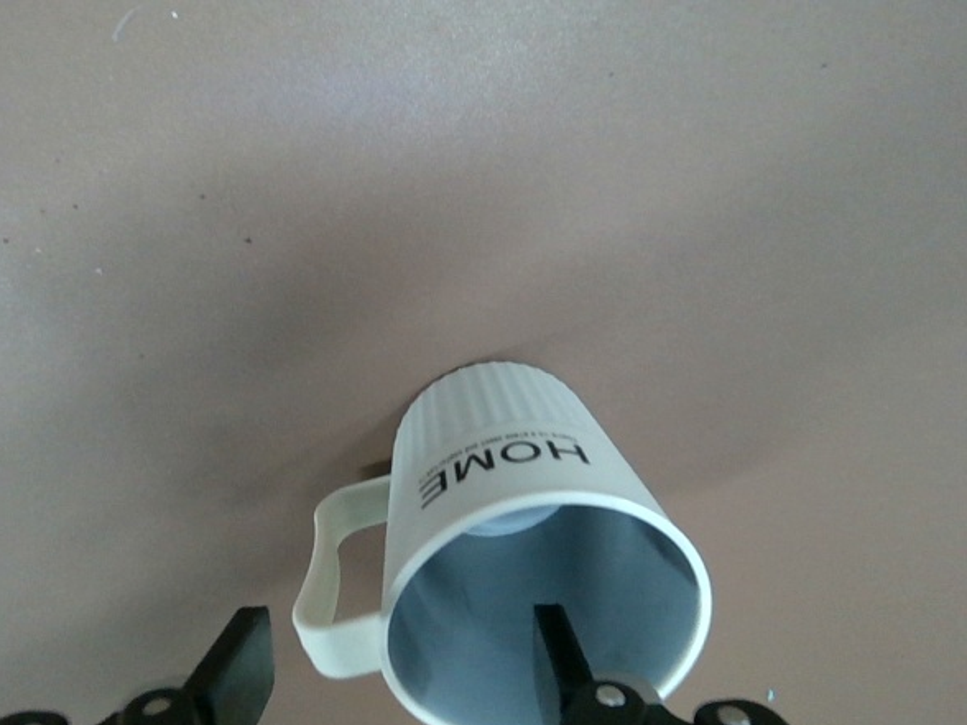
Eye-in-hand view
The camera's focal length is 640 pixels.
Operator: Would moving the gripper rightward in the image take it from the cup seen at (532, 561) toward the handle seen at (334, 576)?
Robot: no
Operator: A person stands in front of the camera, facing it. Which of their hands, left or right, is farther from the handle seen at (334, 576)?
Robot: left
